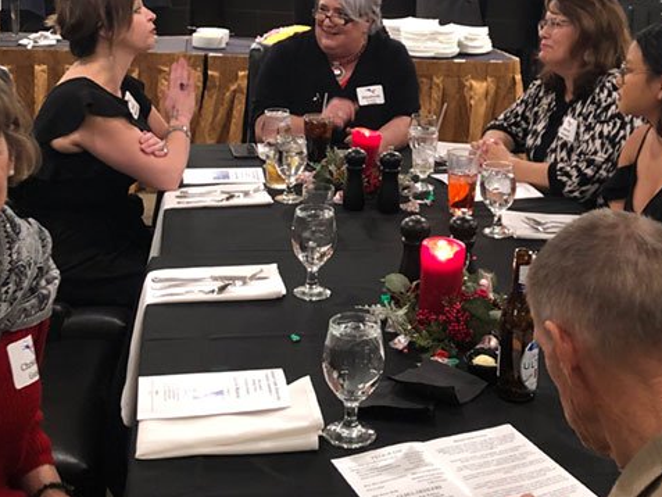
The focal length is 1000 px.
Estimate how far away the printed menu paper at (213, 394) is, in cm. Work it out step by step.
Edge pixels: (137, 400), (288, 391)
Actual size ~ 24.9 cm
Size in pixels = sqrt((288 - 137)**2 + (400 - 391)**2) = 151 px
Distance = focal length * actual size / size in pixels = 1000 * 24.9 / 151 = 164.9 cm
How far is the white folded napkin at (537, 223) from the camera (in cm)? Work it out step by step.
Edge pixels: (506, 211), (580, 216)
Actual size ~ 20.2 cm
Size in pixels = sqrt((580 - 506)**2 + (216 - 211)**2) = 74 px
Distance = focal length * actual size / size in pixels = 1000 * 20.2 / 74 = 273.0 cm
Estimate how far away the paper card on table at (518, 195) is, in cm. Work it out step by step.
Edge pixels: (444, 184), (541, 192)
Actual size ~ 30.4 cm
Size in pixels = sqrt((541 - 444)**2 + (192 - 184)**2) = 97 px
Distance = focal length * actual size / size in pixels = 1000 * 30.4 / 97 = 313.4 cm
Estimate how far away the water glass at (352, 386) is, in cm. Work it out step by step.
Edge pixels: (353, 309), (353, 449)
Actual size ~ 21.0 cm
Size in pixels = 449 - 309 = 140 px
Distance = focal length * actual size / size in pixels = 1000 * 21.0 / 140 = 150.0 cm
